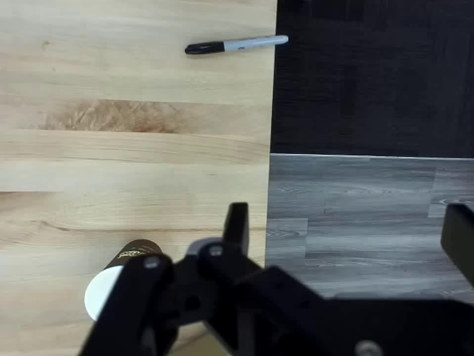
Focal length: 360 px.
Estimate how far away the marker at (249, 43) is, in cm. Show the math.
Actual size ≈ 13.7 cm
Edges: (184, 50), (287, 39)
Apparent size = √((287 − 184)² + (50 − 39)²) = 104 px
Distance = focal length × actual size / apparent size = 360 × 13.7 / 104 = 47.4 cm
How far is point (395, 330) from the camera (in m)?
0.09
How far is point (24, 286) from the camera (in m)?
0.54
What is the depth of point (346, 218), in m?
1.58
